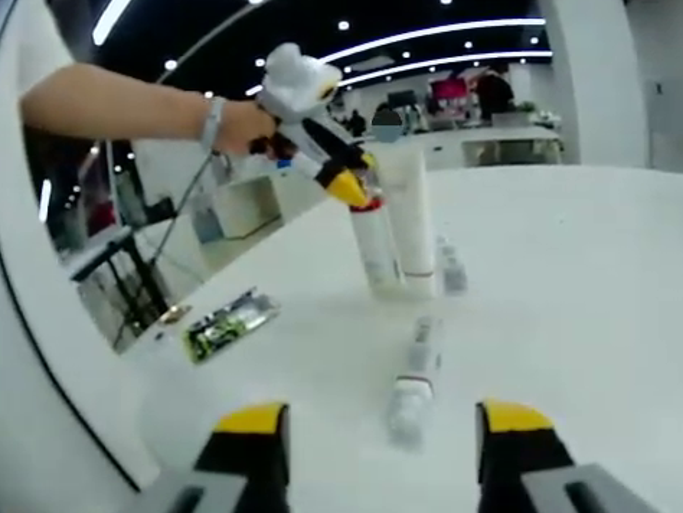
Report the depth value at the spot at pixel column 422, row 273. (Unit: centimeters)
Close to 35.1 centimeters.
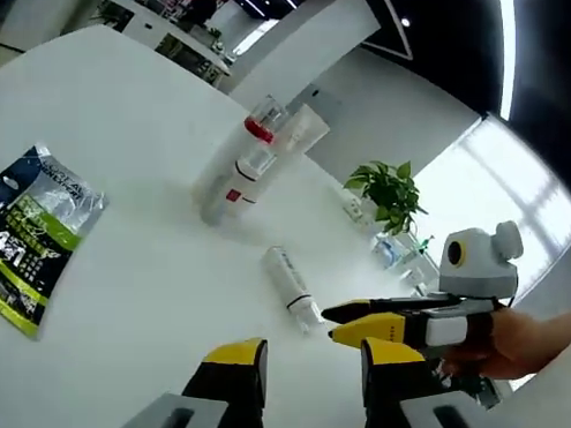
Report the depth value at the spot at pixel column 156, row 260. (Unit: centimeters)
Close to 20.2 centimeters.
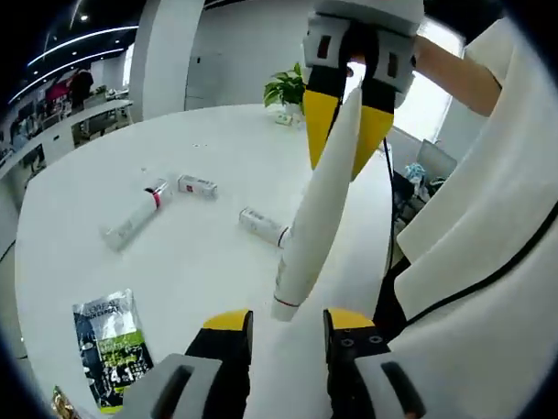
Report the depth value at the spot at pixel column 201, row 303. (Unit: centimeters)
Close to 21.0 centimeters.
